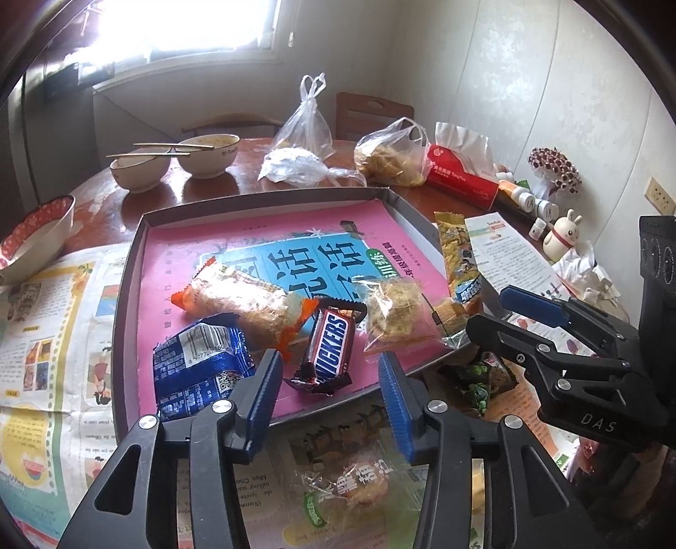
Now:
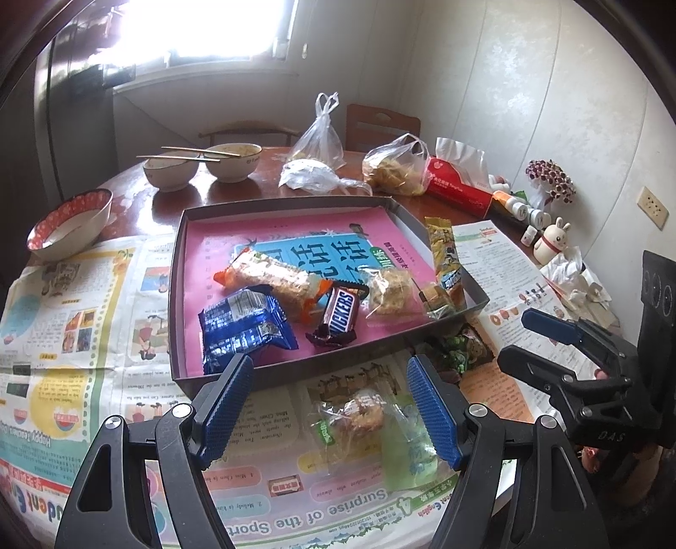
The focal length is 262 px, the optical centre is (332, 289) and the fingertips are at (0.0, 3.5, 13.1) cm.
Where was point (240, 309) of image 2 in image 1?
[193, 351]
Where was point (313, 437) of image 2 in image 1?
[300, 506]
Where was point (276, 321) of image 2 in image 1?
[241, 368]
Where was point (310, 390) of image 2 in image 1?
[294, 448]
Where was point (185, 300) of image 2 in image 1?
[139, 329]
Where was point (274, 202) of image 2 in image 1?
[251, 198]
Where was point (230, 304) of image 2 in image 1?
[183, 344]
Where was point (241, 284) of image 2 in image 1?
[201, 310]
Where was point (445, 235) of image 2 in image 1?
[459, 234]
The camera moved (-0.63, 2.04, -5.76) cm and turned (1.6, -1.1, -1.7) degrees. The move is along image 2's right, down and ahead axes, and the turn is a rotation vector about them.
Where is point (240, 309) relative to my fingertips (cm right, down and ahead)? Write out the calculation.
Match in image 1: (193, 351)
Lens distortion: too large to triangulate
Depth ≈ 18.4 cm
Right of the camera ≈ -6.8 cm
Down from the camera ≈ 1.5 cm
Offset = (right, down, depth) − fingertips = (-6.8, 1.5, 18.4) − (0.0, 3.5, 13.1) = (-6.8, -2.0, 5.3) cm
Between the fingers? no
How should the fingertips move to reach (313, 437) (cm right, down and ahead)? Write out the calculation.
Match in image 1: (300, 506)
Lens distortion: too large to triangulate
Depth ≈ 16.5 cm
Right of the camera ≈ -1.4 cm
Down from the camera ≈ 10.6 cm
Offset = (right, down, depth) − fingertips = (-1.4, 10.6, 16.5) − (0.0, 3.5, 13.1) = (-1.4, 7.1, 3.4) cm
Between the fingers? no
